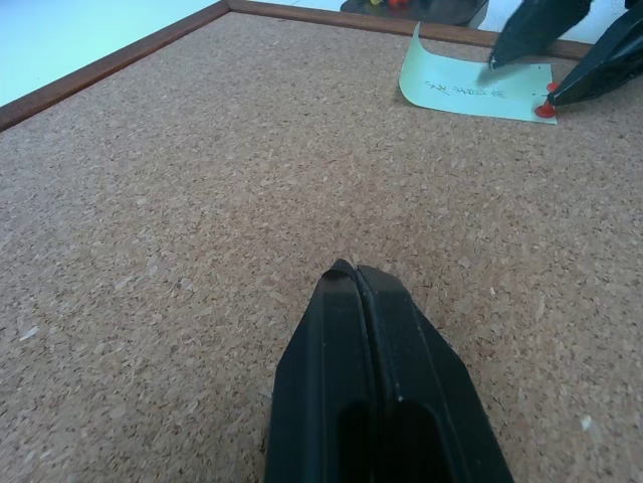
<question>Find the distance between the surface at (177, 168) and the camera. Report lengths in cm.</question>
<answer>14.7 centimetres</answer>
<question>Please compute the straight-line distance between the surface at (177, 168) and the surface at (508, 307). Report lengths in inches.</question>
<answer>4.8 inches</answer>
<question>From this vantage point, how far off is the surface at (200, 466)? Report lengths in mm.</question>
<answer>79 millimetres</answer>
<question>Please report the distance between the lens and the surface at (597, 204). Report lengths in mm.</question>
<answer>125 millimetres</answer>
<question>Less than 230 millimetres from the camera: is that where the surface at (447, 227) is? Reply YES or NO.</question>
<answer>YES</answer>
